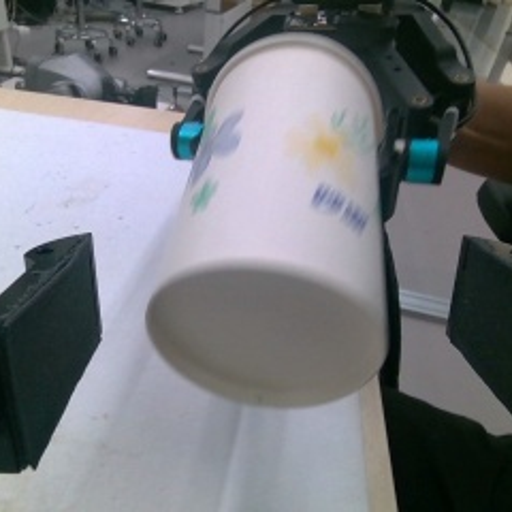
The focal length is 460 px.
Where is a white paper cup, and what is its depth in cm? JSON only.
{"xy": [267, 316], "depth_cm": 9.8}
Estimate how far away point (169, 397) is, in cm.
22.5
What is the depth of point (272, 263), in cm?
9.0
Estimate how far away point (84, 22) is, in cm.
336.7
